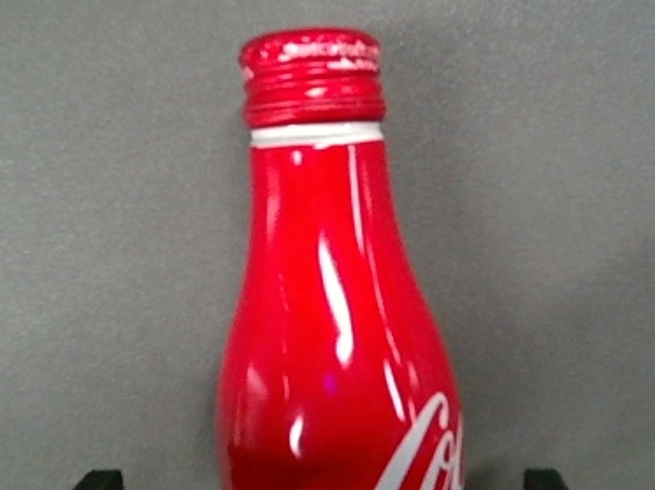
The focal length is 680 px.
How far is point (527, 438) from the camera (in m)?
0.17
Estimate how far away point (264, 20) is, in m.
0.16
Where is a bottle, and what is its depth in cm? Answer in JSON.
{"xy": [338, 394], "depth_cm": 12.3}
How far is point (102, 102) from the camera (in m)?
0.16
